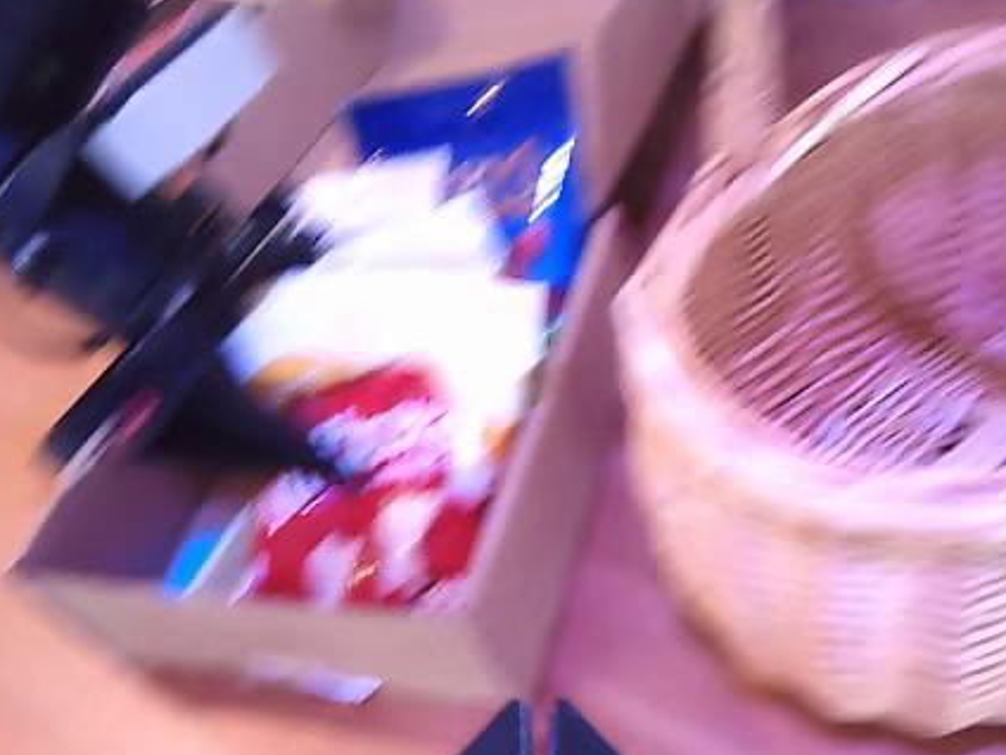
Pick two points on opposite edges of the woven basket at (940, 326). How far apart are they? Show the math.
Actual size ≈ 22.6 cm
Edges: (940, 39), (940, 732)
Size in the image = 732 − 39 = 693 px
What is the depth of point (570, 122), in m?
0.43
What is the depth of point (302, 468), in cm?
40.5
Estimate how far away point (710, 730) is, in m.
0.36
